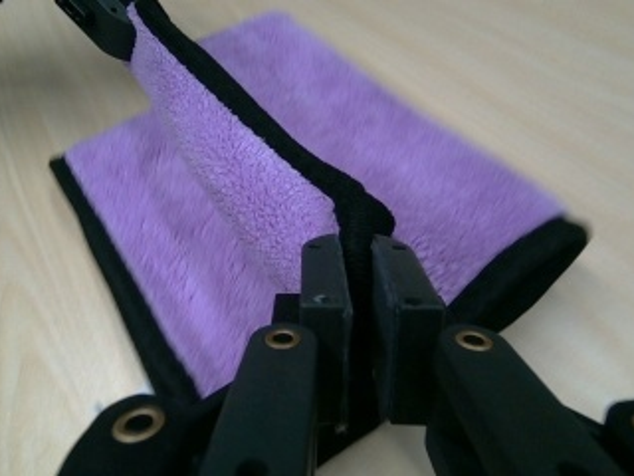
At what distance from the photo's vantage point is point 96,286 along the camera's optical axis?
0.182 metres

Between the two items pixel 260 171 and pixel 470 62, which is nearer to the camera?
pixel 260 171

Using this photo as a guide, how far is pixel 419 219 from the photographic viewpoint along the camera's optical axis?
165 millimetres

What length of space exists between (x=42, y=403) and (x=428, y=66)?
0.827 feet

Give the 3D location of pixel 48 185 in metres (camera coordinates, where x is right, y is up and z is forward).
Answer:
(-0.142, 0.028, 0.225)

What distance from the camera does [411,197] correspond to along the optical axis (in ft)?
0.571

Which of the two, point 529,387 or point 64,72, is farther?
point 64,72

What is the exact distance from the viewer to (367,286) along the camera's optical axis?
0.092m

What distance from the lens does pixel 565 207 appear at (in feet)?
0.601

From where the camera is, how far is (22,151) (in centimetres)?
24.5

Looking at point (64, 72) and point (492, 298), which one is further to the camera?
point (64, 72)

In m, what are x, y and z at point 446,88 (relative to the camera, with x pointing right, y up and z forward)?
(0.072, 0.083, 0.240)

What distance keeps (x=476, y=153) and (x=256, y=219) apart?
113 millimetres

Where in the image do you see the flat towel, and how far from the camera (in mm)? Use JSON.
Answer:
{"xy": [444, 187], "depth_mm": 174}

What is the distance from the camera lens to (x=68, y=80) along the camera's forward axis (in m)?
0.290

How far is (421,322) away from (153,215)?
14.4cm

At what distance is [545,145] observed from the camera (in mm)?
206

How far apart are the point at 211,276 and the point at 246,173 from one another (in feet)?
0.147
